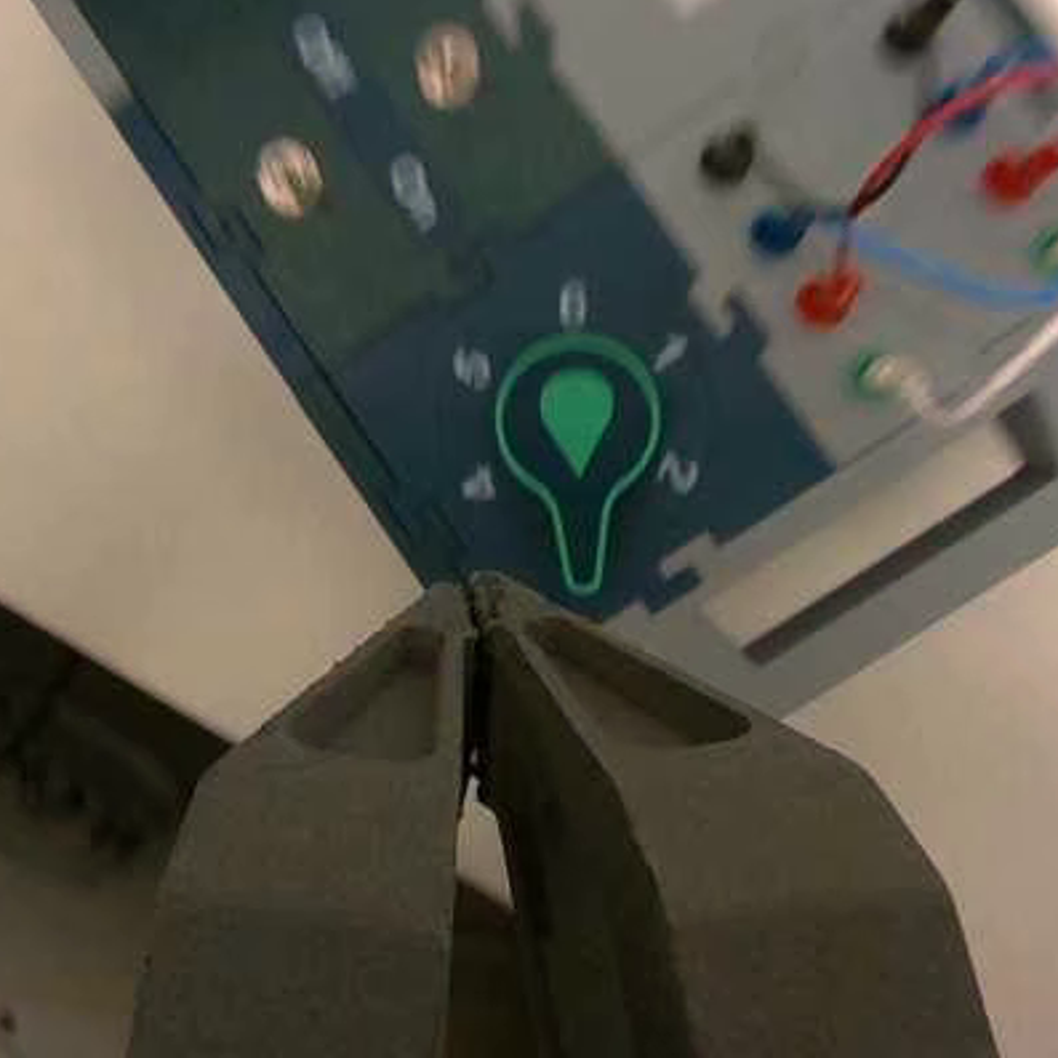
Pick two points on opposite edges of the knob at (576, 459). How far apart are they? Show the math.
True span: about 3.9 cm
Edge pixels: (494, 426), (637, 484)
Span in the image = sqrt((637 - 494)^2 + (484 - 426)^2) = 154 px
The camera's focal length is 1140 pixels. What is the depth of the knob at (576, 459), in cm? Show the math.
Distance = focal length * true span / span in the image = 1140 * 3.9 / 154 = 28.9 cm
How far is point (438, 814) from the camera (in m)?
0.079
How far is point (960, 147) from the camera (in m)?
0.292
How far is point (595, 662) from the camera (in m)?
0.107
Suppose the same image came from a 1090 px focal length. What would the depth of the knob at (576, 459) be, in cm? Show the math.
Distance = focal length * true span / span in the image = 1090 * 3.9 / 154 = 27.6 cm
